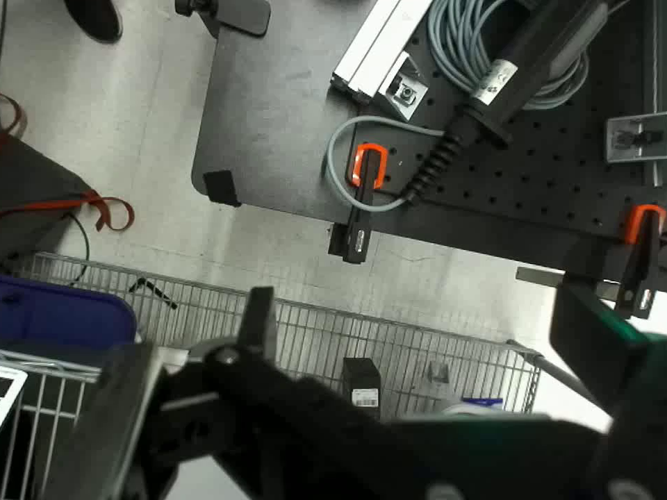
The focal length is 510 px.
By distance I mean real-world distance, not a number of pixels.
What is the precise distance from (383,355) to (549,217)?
79.8cm

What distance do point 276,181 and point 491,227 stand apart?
227mm

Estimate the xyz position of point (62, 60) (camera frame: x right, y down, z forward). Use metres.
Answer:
(-0.635, -0.445, 1.186)

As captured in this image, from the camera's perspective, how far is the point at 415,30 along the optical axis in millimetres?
495

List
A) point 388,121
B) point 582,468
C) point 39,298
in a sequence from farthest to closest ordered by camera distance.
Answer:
point 39,298, point 388,121, point 582,468

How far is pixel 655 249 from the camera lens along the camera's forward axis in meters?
0.507

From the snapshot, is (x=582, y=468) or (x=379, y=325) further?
(x=379, y=325)

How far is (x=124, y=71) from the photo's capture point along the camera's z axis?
1.199 meters

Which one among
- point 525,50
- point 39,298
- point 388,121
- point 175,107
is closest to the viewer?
point 525,50

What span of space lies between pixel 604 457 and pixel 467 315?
126.1 centimetres

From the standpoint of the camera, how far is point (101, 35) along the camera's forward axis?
1.157 meters

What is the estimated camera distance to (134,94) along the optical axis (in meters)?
1.204

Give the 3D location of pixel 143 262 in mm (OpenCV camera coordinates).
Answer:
(-459, 29, 1225)

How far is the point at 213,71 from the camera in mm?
498

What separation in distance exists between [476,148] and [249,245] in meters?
0.816

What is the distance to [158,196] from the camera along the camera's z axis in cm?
122.1

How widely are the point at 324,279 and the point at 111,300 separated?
503mm

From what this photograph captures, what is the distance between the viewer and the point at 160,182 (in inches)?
48.02

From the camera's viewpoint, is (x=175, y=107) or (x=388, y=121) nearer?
(x=388, y=121)

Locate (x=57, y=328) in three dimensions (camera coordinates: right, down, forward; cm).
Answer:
(-51.6, 14.6, 94.5)

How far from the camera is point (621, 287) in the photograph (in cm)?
52.1

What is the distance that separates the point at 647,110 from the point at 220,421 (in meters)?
0.562

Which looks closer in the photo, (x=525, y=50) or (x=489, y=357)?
(x=525, y=50)
